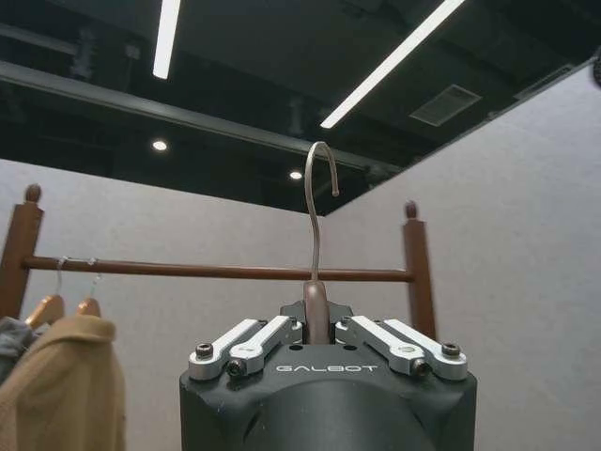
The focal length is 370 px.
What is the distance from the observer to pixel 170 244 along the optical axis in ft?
7.575

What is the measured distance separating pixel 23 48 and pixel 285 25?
116.61 inches

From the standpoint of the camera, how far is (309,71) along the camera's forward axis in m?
3.782

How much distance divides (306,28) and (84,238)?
2598 mm

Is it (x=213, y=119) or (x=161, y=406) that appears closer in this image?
(x=161, y=406)

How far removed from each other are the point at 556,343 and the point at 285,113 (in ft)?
13.035

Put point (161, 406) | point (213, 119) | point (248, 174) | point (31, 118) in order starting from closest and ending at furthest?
point (161, 406) < point (213, 119) < point (31, 118) < point (248, 174)

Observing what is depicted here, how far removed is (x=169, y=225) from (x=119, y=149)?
12.756 ft

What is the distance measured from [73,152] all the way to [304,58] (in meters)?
3.747

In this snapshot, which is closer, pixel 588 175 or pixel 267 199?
pixel 588 175

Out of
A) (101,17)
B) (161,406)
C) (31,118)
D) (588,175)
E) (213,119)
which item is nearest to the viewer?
(588,175)

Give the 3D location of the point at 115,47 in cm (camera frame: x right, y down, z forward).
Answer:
(-195.5, -194.2, 394.9)

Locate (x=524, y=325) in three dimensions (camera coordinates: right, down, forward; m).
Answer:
(0.734, 0.317, 1.168)

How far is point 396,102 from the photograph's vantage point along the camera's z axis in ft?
13.734

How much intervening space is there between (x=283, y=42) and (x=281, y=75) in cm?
40.1

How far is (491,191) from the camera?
1334mm

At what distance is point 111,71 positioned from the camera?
166.21 inches

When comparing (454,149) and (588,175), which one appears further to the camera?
(454,149)

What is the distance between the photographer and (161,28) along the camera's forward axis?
3019mm

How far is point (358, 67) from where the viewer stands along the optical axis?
3722 mm

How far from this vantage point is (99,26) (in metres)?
3.692

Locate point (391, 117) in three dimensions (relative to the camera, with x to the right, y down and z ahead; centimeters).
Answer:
(113.2, -129.5, 435.9)

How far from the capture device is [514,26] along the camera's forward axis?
3.368m
